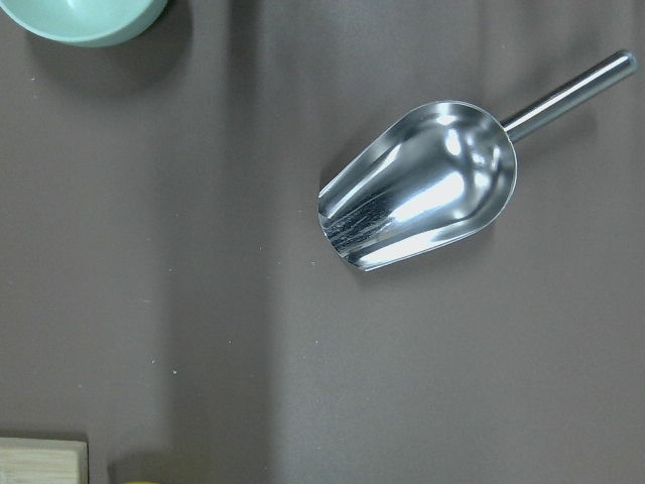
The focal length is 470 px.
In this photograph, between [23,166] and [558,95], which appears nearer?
[558,95]

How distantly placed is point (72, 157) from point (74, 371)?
17.3 cm

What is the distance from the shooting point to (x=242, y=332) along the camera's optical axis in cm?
37.3

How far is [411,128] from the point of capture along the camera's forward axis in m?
0.332

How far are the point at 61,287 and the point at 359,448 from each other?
10.72 inches

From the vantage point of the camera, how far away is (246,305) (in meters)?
0.372

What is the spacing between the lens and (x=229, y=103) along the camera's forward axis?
367 millimetres

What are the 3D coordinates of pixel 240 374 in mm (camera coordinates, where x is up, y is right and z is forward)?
(-108, -67, 374)

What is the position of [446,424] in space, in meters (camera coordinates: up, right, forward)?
(-0.146, 0.098, 0.370)

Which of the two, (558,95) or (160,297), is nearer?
(558,95)

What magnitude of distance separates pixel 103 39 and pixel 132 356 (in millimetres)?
240

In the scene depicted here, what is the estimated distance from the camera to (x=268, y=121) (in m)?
0.366

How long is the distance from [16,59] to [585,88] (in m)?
0.426

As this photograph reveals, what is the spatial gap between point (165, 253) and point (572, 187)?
0.323 meters

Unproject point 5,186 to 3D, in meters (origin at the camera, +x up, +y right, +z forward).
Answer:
(0.044, -0.257, 0.376)

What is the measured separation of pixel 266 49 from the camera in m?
0.364

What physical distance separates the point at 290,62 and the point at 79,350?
28.7 cm

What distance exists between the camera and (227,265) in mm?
371

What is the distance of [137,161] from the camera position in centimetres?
37.1

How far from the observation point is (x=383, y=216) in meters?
0.345

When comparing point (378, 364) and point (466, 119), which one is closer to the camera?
point (466, 119)
